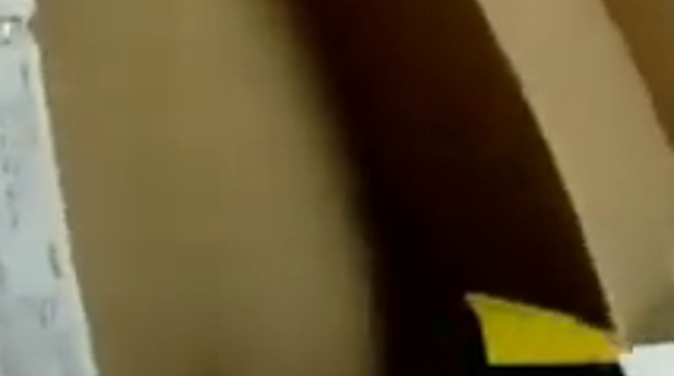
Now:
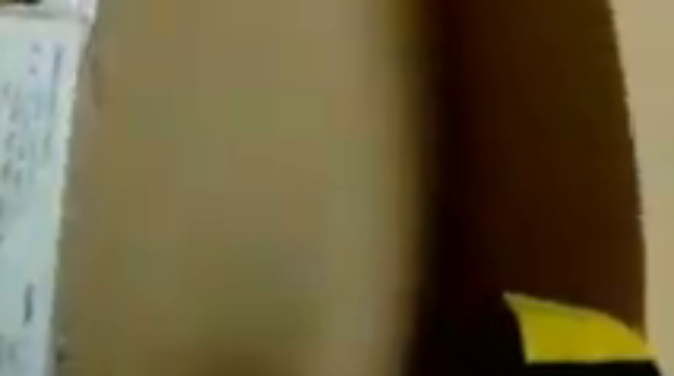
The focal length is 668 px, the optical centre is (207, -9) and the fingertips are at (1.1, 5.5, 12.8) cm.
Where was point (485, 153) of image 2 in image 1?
[375, 83]
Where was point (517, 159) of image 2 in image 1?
[401, 77]
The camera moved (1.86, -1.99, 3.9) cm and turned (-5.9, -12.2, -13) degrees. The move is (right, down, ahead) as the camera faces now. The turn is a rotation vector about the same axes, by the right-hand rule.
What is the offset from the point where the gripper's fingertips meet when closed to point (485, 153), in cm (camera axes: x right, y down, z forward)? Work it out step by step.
Match in image 1: (375, 83)
Lens distortion: too large to triangulate
Depth by eye ≈ 18.5 cm
Right of the camera ≈ 8.4 cm
Down from the camera ≈ 4.9 cm
From the fingertips = (right, down, depth) - fingertips = (8.4, 4.9, 18.5) - (1.1, 5.5, 12.8) = (7.3, -0.6, 5.7) cm
Between the fingers? no
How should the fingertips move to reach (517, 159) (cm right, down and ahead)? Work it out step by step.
Match in image 1: (401, 77)
Lens distortion: too large to triangulate
Depth by eye ≈ 16.8 cm
Right of the camera ≈ 8.6 cm
Down from the camera ≈ 4.7 cm
From the fingertips = (right, down, depth) - fingertips = (8.6, 4.7, 16.8) - (1.1, 5.5, 12.8) = (7.5, -0.8, 4.0) cm
Between the fingers? no
